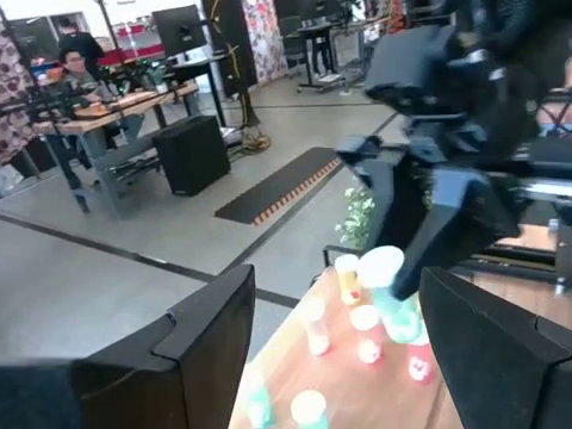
From the tips of the fingers, how far forward along the approach axis is the white cap at (380, 263)? A rough figure will do.
approx. 0.11 m

Sideways distance, fingertips to the white cap at (380, 263)? A rough figure will do.
0.03 m to the right

